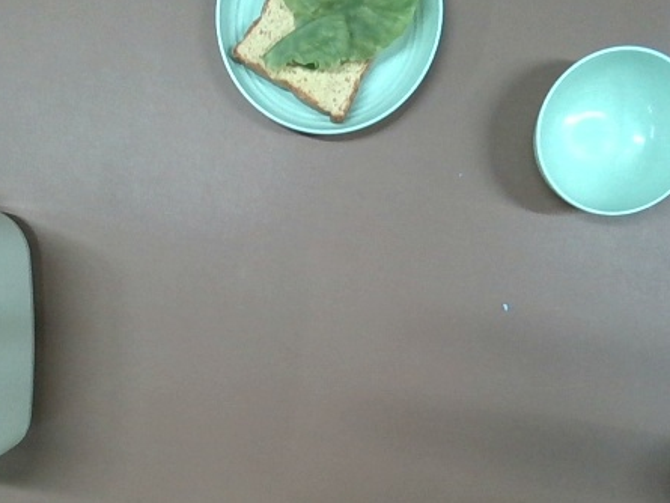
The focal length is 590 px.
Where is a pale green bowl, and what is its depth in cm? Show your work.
Location: (619, 131)
Edges: (619, 47), (619, 214)
Apparent size = 214 − 47 = 167 px
Real size ≈ 13.7 cm
Distance from the camera = focal length × real size / apparent size = 590 × 13.7 / 167 = 48.4 cm
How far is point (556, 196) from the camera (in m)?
0.543
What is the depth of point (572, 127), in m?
0.521
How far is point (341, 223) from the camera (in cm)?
56.1
